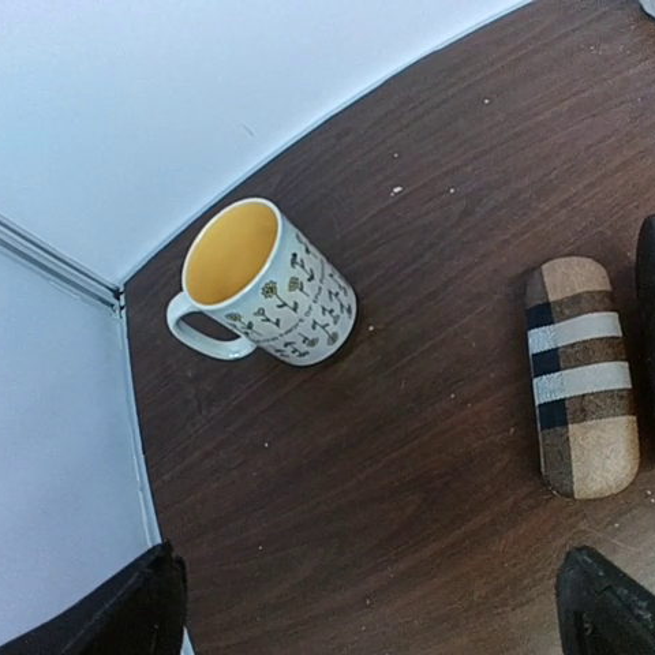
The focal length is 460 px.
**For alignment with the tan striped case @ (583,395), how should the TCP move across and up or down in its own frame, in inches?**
right by 4.8 / down by 1.7

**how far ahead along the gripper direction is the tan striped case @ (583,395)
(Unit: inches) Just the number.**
5.9

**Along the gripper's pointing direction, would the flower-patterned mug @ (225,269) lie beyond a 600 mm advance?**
No

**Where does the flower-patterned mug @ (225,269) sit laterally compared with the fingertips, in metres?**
left by 0.112

